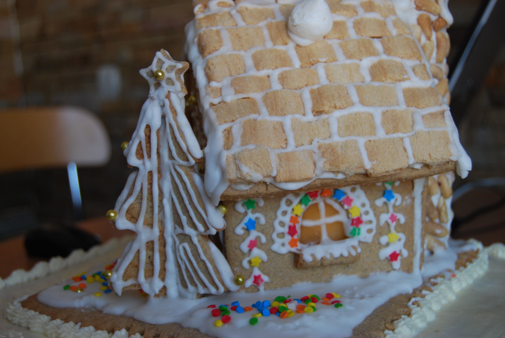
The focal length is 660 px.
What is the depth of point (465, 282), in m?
0.436
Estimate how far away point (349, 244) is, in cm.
40.6
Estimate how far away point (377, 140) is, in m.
0.375
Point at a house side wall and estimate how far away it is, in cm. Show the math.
Position in the image: (318, 274)
Opposite edges: (227, 256), (419, 232)
Size in the image = √((419 - 227)² + (256 - 232)²) = 193 px
Real size ≈ 12.1 cm
Distance = focal length × real size / size in the image = 660 × 12.1 / 193 = 41.4 cm
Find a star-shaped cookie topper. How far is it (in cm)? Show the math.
Position in the image: (166, 75)
Opposite edges: (152, 60), (184, 95)
Size in the image = √((184 - 152)² + (95 - 60)²) = 47 px
Real size ≈ 2.7 cm
Distance = focal length × real size / size in the image = 660 × 2.7 / 47 = 37.9 cm
